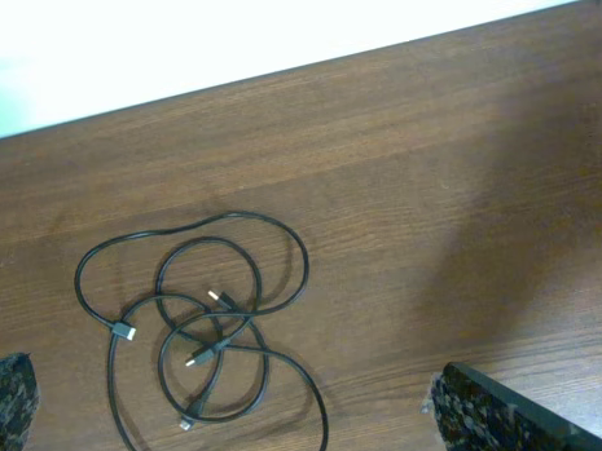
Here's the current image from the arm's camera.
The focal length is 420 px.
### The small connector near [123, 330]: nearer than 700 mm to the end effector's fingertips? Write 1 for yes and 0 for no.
1

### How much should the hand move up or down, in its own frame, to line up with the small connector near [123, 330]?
235 mm down

